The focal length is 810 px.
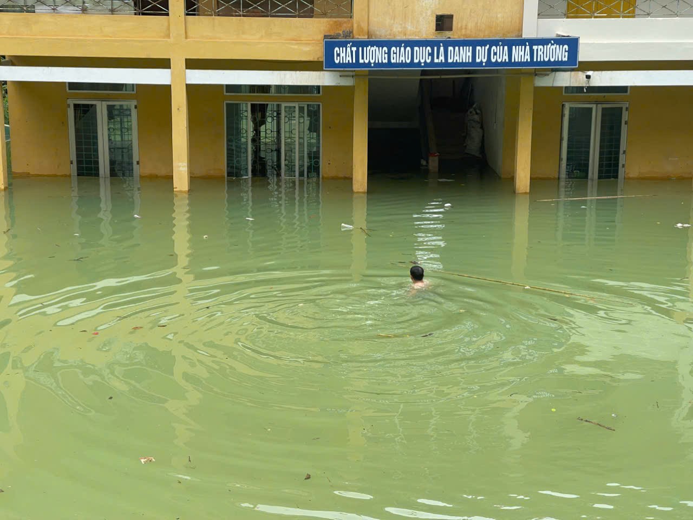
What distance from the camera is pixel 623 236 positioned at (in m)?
12.2

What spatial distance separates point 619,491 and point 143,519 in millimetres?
2763

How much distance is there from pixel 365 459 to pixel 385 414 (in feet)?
2.26

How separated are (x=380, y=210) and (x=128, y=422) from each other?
9575 mm

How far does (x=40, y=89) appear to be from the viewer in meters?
19.0

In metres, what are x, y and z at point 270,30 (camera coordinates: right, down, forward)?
(-1.50, -4.55, 16.02)

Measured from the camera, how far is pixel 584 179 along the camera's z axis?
19.6 metres

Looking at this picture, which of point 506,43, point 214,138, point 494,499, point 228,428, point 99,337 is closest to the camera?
point 494,499

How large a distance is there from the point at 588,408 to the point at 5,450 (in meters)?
4.08

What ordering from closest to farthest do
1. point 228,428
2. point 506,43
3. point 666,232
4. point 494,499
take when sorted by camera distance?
point 494,499 < point 228,428 < point 666,232 < point 506,43

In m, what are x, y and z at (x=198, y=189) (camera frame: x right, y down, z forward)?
(-3.18, -1.51, 17.38)

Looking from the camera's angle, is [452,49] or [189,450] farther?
[452,49]

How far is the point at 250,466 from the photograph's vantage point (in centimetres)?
507

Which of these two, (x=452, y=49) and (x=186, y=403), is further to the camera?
(x=452, y=49)

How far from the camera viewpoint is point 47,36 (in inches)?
623

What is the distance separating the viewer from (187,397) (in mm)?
6121

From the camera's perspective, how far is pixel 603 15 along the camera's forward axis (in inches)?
747

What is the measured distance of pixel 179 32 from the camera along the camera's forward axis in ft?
52.3

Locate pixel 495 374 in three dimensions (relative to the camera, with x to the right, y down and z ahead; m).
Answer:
(1.21, 0.92, 6.55)

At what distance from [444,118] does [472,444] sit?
18994 mm

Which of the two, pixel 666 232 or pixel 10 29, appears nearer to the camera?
pixel 666 232

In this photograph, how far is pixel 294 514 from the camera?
454 centimetres

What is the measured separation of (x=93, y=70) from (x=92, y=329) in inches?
375
